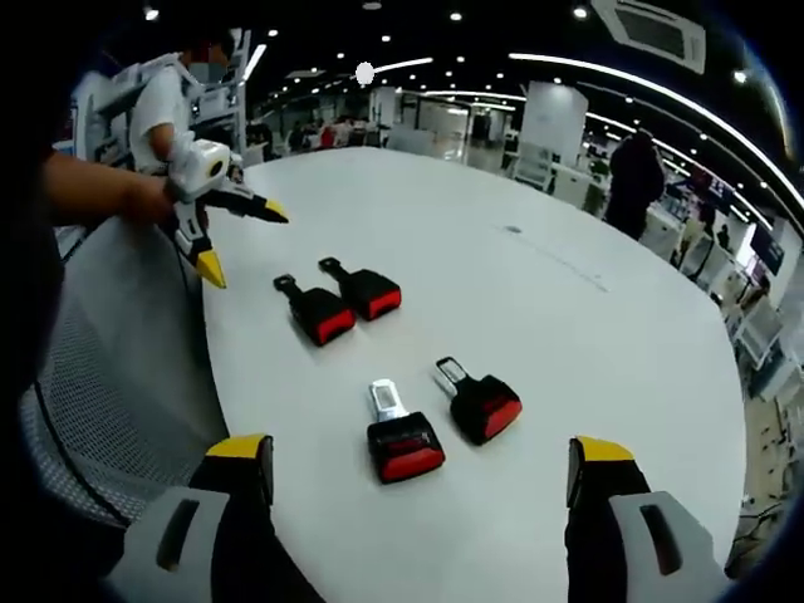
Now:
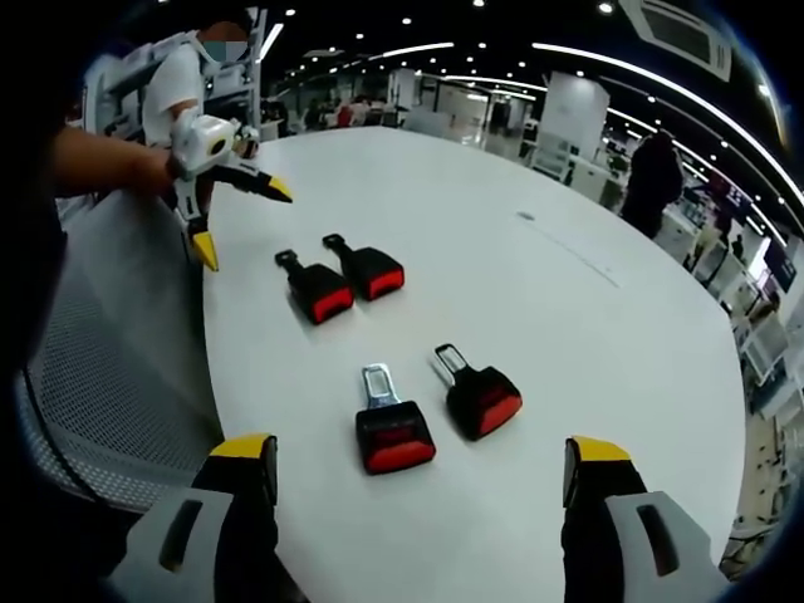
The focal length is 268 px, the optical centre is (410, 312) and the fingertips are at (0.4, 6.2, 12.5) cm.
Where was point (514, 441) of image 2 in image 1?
[517, 443]
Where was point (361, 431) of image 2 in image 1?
[373, 444]
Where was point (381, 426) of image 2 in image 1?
[392, 438]
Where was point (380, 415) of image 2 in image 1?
[390, 427]
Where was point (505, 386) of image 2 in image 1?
[505, 392]
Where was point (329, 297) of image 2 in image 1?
[331, 318]
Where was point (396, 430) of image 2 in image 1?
[407, 440]
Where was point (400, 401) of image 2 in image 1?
[407, 413]
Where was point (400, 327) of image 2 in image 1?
[400, 344]
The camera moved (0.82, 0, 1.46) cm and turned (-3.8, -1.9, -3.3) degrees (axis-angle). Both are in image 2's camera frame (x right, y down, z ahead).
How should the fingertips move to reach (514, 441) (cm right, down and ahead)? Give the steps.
In image 1: (517, 443)
Lens distortion: too large to triangulate
Estimated depth ≈ 19.6 cm
Right of the camera ≈ 8.8 cm
Down from the camera ≈ 11.0 cm
Offset = (right, down, depth) - fingertips = (8.8, 11.0, 19.6) - (0.4, 6.2, 12.5) = (8.4, 4.8, 7.1) cm
Would the fingertips close on that exact spot? no
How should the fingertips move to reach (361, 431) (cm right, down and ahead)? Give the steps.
In image 1: (373, 444)
Lens distortion: small
Without the rotation = (373, 444) rotated by (3.8, 1.9, 3.3) degrees = (376, 420)
Shift in x = 376 - 361 = 15 px
Pixels from centre = 376 - 410 = -34 px
Depth = (focal length × move right - pixels from centre × move ahead) / shift = (268 × 0.82 - (-34) × 1.46) / 15 = (219.76 - (-49.64)) / 15 = 269.4 / 15 = 18.0 cm
Right of the camera ≈ -3.6 cm
Down from the camera ≈ 8.7 cm
Offset = (right, down, depth) - fingertips = (-3.6, 8.7, 18.0) - (0.4, 6.2, 12.5) = (-4.0, 2.5, 5.5) cm
Would the fingertips close on that exact spot? no
